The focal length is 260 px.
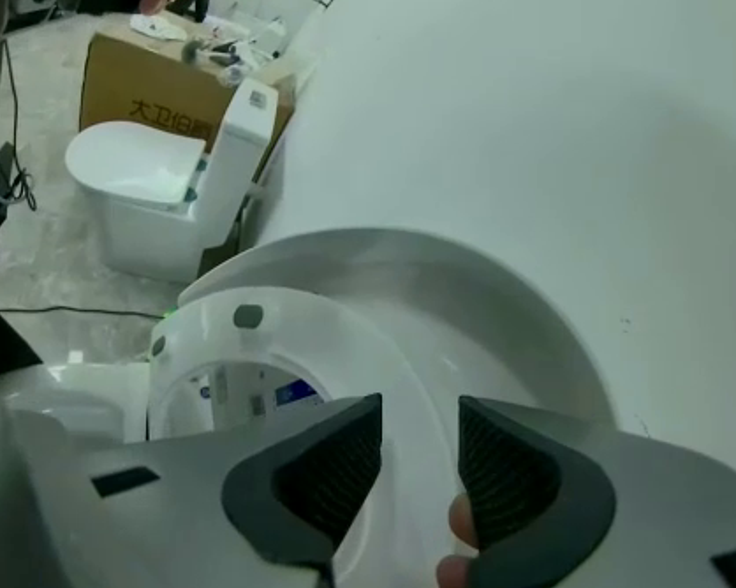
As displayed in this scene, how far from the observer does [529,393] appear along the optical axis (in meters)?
0.123

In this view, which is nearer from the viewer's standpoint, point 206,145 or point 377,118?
point 377,118

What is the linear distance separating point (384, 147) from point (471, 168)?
0.170m

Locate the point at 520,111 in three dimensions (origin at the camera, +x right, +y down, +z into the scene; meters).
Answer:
(0.123, -0.154, 0.168)

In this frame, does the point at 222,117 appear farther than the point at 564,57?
Yes

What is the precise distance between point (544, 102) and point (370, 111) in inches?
12.44

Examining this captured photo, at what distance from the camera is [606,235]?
4.51 inches

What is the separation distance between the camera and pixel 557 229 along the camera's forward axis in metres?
0.141

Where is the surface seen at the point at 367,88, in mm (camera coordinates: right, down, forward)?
(-16, -384, 422)

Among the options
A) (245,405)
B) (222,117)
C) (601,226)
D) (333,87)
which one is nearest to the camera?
(601,226)

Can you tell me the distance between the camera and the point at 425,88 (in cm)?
28.0

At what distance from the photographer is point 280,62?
783 millimetres

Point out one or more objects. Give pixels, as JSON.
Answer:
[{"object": "seat ring", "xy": [256, 352]}]

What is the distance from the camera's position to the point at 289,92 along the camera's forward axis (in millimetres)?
923

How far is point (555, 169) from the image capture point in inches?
5.64

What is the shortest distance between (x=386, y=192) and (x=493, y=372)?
24.9 cm

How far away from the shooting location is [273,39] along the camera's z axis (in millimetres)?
1839

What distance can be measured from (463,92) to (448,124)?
4.2cm
